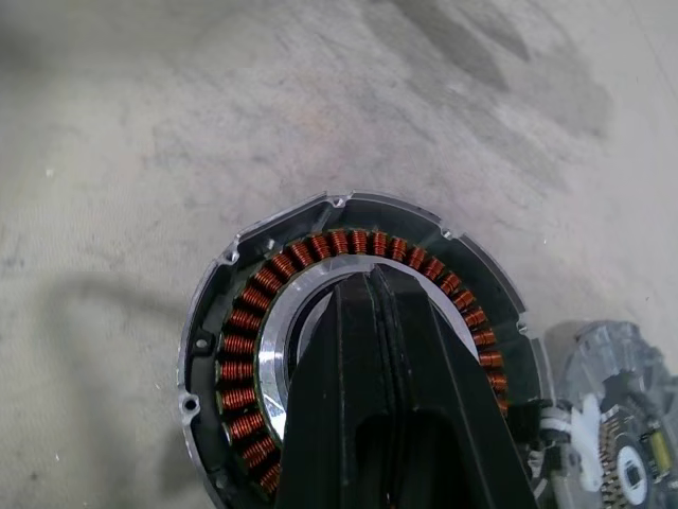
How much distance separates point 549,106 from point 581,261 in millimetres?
87

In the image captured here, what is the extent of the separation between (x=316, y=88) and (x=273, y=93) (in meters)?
0.02

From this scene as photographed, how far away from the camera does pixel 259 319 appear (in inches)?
4.04

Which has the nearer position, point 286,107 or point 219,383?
point 219,383

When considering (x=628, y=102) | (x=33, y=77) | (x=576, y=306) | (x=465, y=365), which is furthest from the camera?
(x=628, y=102)

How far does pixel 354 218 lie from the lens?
0.12m

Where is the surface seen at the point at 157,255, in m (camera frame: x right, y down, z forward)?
(-0.050, 0.000, 0.120)

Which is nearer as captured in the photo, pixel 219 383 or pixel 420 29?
pixel 219 383

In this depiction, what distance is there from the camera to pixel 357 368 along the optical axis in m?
0.06

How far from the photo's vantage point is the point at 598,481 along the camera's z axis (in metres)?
0.11

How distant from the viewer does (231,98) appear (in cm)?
14.9

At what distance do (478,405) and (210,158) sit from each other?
111mm

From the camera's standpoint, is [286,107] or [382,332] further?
[286,107]

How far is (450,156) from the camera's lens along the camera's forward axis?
17.4 centimetres

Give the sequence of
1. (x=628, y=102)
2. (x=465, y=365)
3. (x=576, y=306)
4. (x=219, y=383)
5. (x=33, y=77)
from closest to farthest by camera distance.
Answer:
(x=465, y=365) → (x=219, y=383) → (x=33, y=77) → (x=576, y=306) → (x=628, y=102)

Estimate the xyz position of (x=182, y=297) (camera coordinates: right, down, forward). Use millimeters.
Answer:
(-42, 12, 118)

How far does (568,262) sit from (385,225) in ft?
0.32

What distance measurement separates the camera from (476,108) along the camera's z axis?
191mm

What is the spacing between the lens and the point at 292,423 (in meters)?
0.06

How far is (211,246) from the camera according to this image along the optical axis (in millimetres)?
127

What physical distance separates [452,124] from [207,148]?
0.346 feet

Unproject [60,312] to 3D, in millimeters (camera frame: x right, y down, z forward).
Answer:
(-70, 15, 106)
